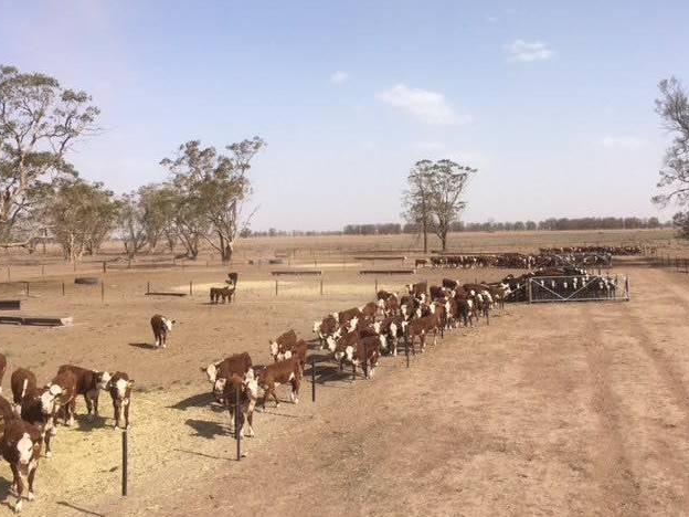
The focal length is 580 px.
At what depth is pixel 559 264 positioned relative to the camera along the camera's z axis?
46.9 m

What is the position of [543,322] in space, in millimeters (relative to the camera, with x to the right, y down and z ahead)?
(7946, 2534, 23071)

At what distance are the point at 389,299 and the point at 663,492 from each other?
50.6 ft

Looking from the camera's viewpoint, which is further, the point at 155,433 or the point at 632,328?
the point at 632,328

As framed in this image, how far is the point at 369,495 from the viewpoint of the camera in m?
8.59

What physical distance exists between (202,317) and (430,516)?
18732 mm

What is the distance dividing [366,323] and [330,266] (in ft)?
123

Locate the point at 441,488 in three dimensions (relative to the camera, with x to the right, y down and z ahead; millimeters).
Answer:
(1456, 3473, 8701)

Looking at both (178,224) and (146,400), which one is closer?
(146,400)

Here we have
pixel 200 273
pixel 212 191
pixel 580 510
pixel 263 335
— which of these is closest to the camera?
pixel 580 510

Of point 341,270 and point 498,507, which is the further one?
point 341,270

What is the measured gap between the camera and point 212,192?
2514 inches

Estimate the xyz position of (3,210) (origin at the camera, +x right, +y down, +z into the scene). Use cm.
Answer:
(-2200, -310, 3684)

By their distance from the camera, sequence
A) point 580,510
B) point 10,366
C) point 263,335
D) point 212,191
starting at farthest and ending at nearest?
point 212,191, point 263,335, point 10,366, point 580,510

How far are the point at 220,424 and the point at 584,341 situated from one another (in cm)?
1263

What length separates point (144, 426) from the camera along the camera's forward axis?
1153 cm

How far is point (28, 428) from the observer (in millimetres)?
8557

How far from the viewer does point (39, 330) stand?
21848 millimetres

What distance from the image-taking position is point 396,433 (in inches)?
437

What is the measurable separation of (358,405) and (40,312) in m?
20.3

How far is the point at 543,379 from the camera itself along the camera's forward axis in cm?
1450

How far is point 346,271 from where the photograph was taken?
1959 inches

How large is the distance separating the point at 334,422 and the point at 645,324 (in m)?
15.3
